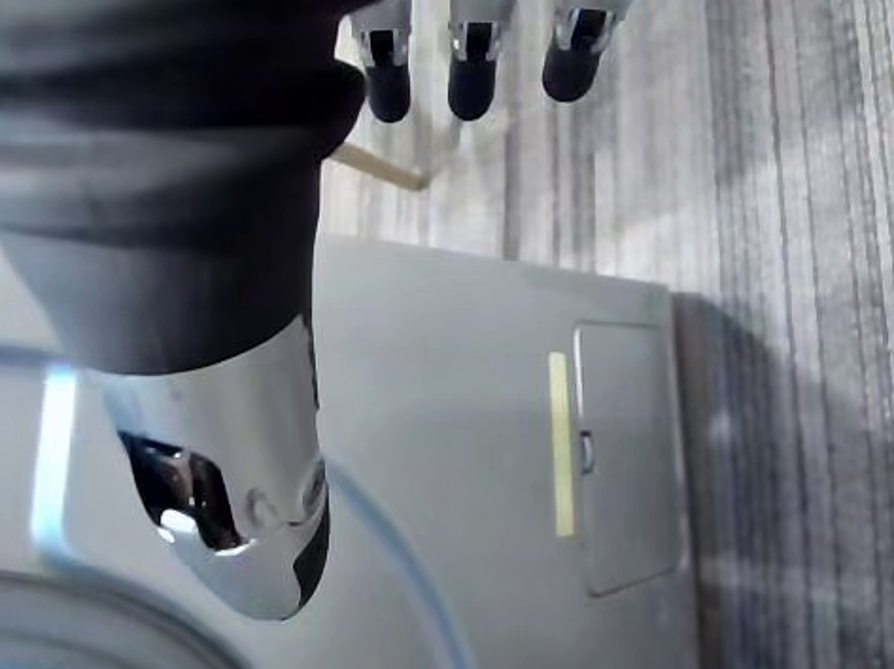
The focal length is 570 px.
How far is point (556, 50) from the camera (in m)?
0.15
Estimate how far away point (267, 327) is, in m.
0.07
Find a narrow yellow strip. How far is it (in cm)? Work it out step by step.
Position in the image: (558, 443)
Edges: (558, 352), (566, 537)
Apparent size = √((566 − 558)² + (537 − 352)²) = 185 px
Physical size ≈ 9.6 cm
Distance from the camera = focal length × physical size / apparent size = 570 × 9.6 / 185 = 29.6 cm
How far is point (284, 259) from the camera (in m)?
0.07
